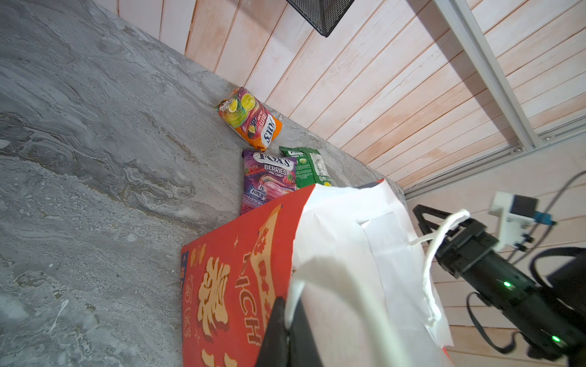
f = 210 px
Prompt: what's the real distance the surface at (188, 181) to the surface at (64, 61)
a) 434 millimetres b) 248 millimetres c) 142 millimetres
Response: b

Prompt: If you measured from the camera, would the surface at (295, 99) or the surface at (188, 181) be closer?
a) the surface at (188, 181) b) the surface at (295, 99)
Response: a

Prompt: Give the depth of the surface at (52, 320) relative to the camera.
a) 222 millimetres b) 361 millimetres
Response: a

